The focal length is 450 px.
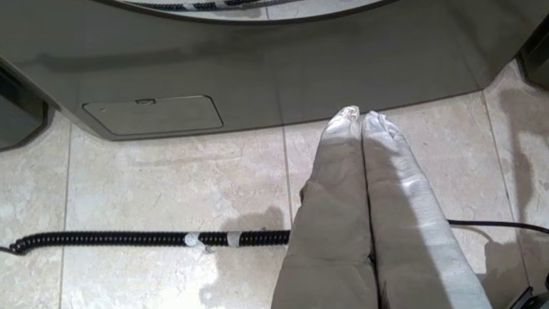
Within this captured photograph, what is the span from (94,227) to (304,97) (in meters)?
0.36

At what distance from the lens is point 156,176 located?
0.71 m

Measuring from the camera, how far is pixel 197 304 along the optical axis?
65.2 cm

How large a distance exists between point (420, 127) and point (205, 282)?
39.9cm

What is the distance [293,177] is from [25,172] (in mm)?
403

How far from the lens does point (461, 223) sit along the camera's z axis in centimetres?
65.4

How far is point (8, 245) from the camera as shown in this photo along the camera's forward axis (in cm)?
69.3

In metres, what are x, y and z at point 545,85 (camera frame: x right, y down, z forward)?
(0.432, -0.111, 0.687)

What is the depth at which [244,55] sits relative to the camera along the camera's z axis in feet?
1.64

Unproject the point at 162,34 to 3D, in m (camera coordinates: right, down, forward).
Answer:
(-0.107, -0.116, 0.453)

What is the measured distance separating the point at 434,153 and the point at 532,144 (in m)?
0.16

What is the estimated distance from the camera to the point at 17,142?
28.08 inches

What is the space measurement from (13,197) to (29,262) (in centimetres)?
10.2

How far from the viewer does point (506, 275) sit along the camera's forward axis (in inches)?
24.67

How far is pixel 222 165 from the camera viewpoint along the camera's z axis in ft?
2.32

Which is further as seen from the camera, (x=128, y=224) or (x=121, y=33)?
(x=128, y=224)

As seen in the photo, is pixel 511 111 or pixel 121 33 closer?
pixel 121 33

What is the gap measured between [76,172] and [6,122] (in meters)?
0.11

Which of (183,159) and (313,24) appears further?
(183,159)

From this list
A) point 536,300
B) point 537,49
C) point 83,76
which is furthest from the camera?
point 537,49

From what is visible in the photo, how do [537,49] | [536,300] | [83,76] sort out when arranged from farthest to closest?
[537,49] → [83,76] → [536,300]

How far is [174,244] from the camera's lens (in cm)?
66.3

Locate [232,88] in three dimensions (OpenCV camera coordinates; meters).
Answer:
(-0.050, -0.083, 0.571)
